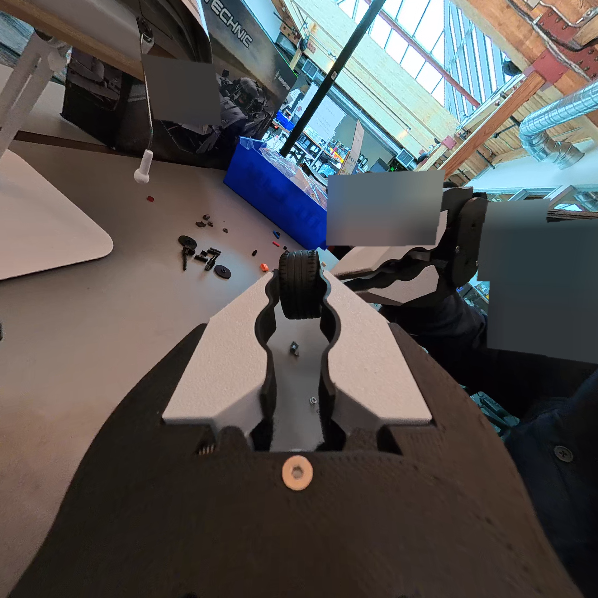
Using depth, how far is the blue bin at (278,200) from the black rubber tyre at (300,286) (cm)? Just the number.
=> 47.9
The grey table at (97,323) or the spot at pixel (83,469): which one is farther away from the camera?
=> grey table at (97,323)
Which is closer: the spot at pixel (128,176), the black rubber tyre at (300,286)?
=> black rubber tyre at (300,286)
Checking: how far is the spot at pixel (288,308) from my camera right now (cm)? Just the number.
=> 14.7
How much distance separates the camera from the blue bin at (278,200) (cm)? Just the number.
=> 56.7
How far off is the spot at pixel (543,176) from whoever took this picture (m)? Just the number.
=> 3.772
